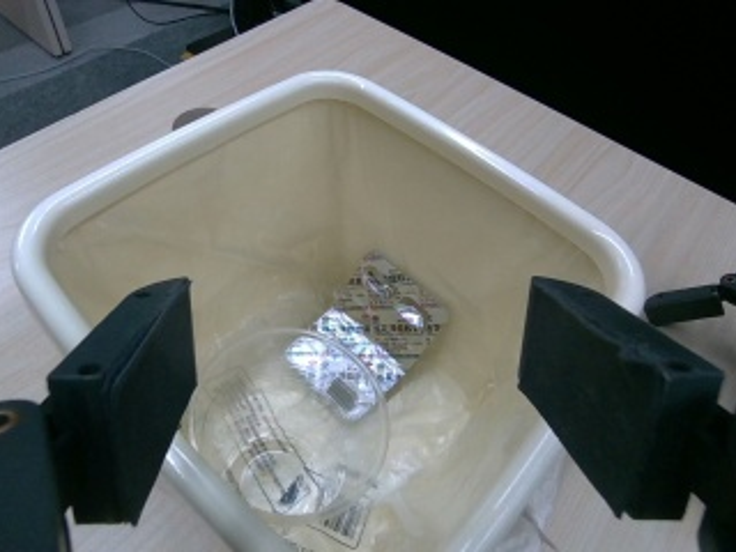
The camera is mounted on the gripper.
Prompt: the depth at the point at 647,472?
A: 4.2 inches B: 2.0 inches C: 2.9 inches
Response: C: 2.9 inches

Prompt: Is the gap between the camera and the point at 670,433 smaller than 5 inches?
A: Yes B: No
Response: A: Yes

Prompt: Quick one: how much further out is the point at 454,37 than the point at 518,139?
A: 26.4 inches B: 13.0 inches
Response: A: 26.4 inches

Prompt: Judging by depth only, is the point at 484,247 nearer to the viewer than the point at 90,102?
A: No B: Yes
Response: B: Yes

Prompt: What's the as-the-crow-flies distance from the point at 90,102 to the point at 518,139?
A: 52.4 inches B: 102.9 inches
Response: A: 52.4 inches

Prompt: I'd like to know the distance between the point at 454,37 and the point at 484,247.
A: 15.5 inches B: 9.6 inches C: 25.2 inches D: 40.8 inches
Response: D: 40.8 inches

